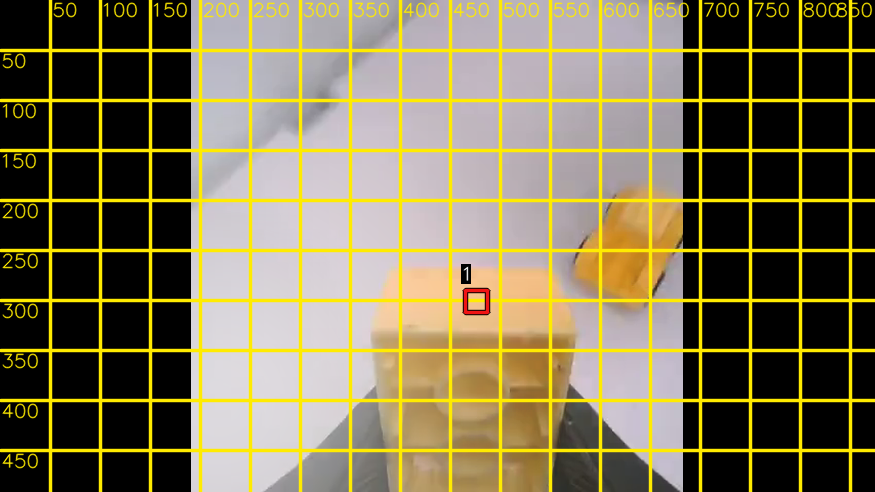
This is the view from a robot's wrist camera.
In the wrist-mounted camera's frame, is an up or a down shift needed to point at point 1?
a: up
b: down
a
